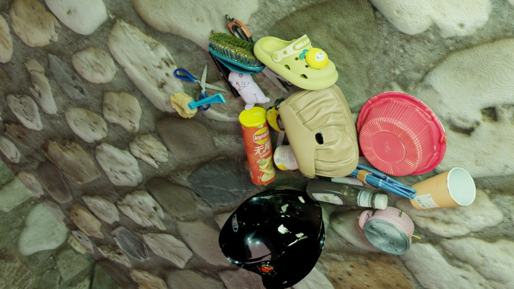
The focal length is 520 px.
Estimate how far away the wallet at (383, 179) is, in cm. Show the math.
Opposite edges: (355, 169), (414, 198)
Real span across the line of sight ≈ 14.2 cm
Span in pixels = √((414 − 355)² + (198 − 169)²) = 66 px
Distance from the camera = focal length × real span ÷ span in pixels = 520 × 14.2 ÷ 66 = 111.9 cm
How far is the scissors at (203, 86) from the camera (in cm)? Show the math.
Opposite edges: (183, 68), (203, 110)
Real span across the line of sight ≈ 12.2 cm
Span in pixels = √((203 − 183)² + (110 − 68)²) = 47 px
Distance from the camera = focal length × real span ÷ span in pixels = 520 × 12.2 ÷ 47 = 135.0 cm
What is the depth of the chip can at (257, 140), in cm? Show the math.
Opposite edges: (250, 108), (265, 185)
Real span across the line of sight ≈ 19.9 cm
Span in pixels = √((265 − 250)² + (185 − 108)²) = 78 px
Distance from the camera = focal length × real span ÷ span in pixels = 520 × 19.9 ÷ 78 = 132.7 cm
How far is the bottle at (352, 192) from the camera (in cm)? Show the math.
Opposite edges: (306, 188), (387, 201)
Real span across the line of sight ≈ 20.1 cm
Span in pixels = √((387 − 306)² + (201 − 188)²) = 82 px
Distance from the camera = focal length × real span ÷ span in pixels = 520 × 20.1 ÷ 82 = 127.5 cm
